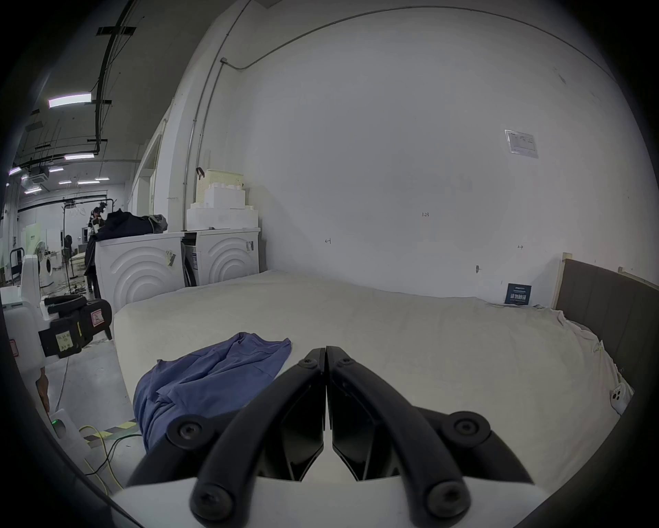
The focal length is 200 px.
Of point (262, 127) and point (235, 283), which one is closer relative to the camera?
point (235, 283)

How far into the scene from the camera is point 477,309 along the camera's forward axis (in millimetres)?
750

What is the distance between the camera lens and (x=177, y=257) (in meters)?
0.941

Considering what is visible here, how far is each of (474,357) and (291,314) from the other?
0.662 metres

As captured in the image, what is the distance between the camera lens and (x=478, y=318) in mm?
668

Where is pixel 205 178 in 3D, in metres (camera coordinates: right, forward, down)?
(-1.016, 1.281, -0.696)

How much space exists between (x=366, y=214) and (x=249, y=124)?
64.21 inches

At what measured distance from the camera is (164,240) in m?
0.843

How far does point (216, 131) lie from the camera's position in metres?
1.687

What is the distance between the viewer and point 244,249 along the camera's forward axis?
1.413 metres

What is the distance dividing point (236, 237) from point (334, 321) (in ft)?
3.383

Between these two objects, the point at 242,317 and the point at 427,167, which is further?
the point at 427,167

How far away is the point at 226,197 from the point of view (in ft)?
4.125

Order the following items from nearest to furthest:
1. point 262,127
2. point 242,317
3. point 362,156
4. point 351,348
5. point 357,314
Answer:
1. point 351,348
2. point 242,317
3. point 357,314
4. point 362,156
5. point 262,127

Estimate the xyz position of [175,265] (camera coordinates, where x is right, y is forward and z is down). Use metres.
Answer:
(-0.922, 0.930, 0.004)

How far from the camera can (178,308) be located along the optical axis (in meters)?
0.679

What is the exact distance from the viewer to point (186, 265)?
1.093m

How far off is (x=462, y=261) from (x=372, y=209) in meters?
0.629

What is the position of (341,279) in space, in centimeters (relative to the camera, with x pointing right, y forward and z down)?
(8.2, 134.9, 10.7)

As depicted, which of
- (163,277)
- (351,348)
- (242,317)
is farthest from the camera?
(163,277)

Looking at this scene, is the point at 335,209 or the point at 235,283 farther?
the point at 335,209

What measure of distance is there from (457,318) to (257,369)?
2.502ft
